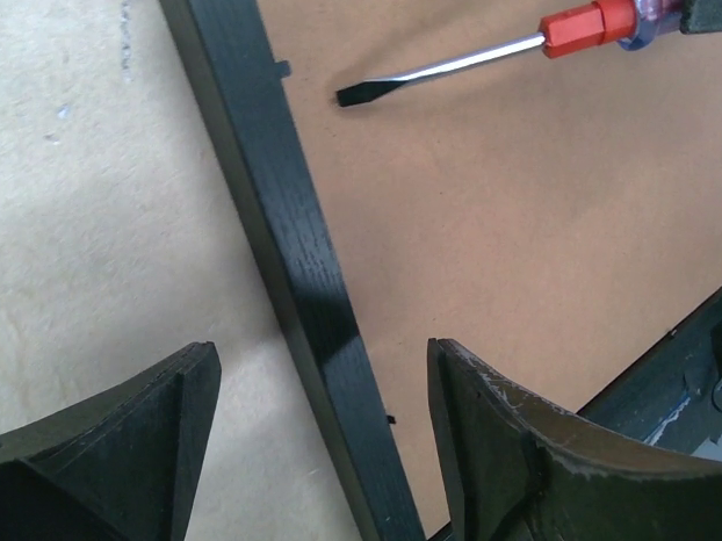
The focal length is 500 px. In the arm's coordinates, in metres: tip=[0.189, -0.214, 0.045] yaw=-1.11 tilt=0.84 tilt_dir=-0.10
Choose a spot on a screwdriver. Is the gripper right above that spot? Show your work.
Screwdriver: at (627, 17)
Where the gripper would land: (298, 337)
Offset right in the image ~ 0.070 m
Offset up in the image ~ 0.093 m
Image right, in the arm's axes = (cos(yaw), sin(yaw)) = (cos(-1.11), sin(-1.11)) = (0.445, -0.896)
Image up, in the arm's axes = (-sin(yaw), cos(yaw)) = (0.896, 0.445)
Move = offset right * image right + offset up * image up = 0.070 * (0.445, -0.896) + 0.093 * (0.896, 0.445) = (0.114, -0.021) m
Target = tip + move = (0.189, -0.214) + (0.114, -0.021) = (0.303, -0.235) m
Length of the move = sqrt(0.114**2 + (-0.021)**2) = 0.116 m
Lined up (within 0.02 m)? 0.116 >= 0.02, so no
